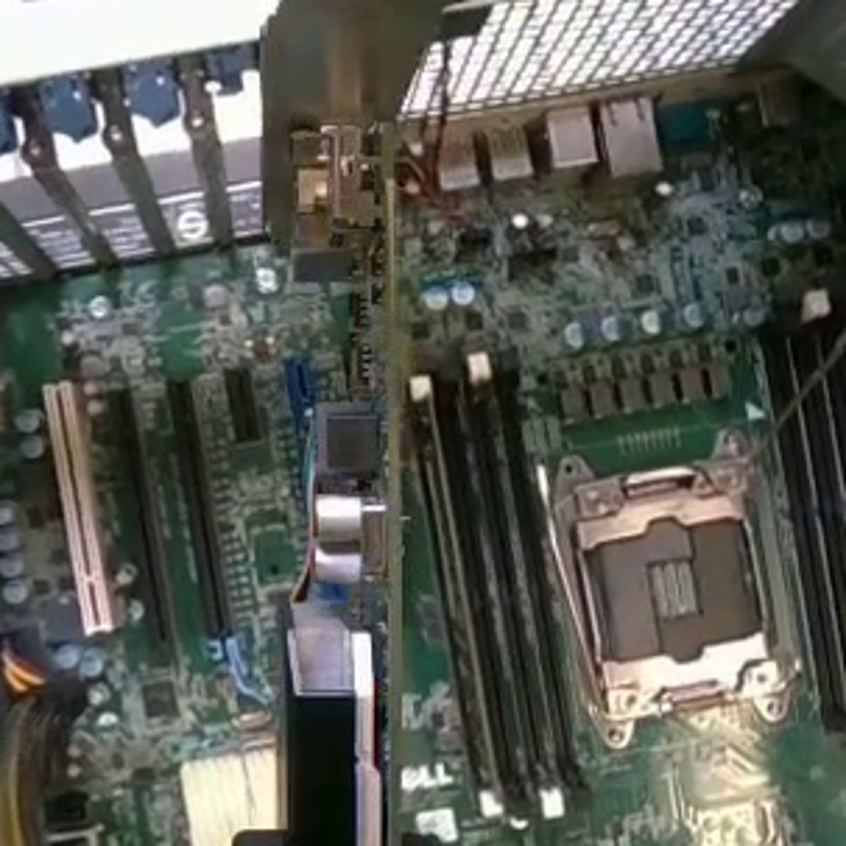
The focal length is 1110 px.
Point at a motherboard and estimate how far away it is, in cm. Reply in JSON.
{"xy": [679, 727], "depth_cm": 38.1}
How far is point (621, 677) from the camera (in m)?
0.378
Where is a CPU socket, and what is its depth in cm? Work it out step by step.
Location: (660, 565)
Opposite edges: (647, 473), (694, 708)
Apparent size = sqrt((694 - 647)^2 + (708 - 473)^2) = 240 px
True size: about 8.3 cm
Depth = focal length * true size / apparent size = 1110 * 8.3 / 240 = 38.4 cm
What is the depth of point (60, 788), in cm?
38.4
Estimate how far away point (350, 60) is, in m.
0.143
